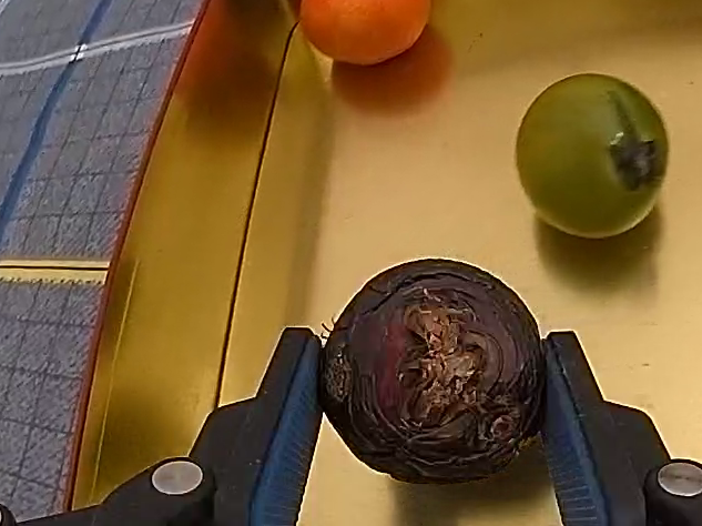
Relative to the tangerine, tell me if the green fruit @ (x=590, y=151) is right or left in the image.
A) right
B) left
A) right
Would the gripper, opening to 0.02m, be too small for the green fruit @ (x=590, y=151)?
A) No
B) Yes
B) Yes
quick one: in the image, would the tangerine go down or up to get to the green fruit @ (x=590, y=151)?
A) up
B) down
B) down
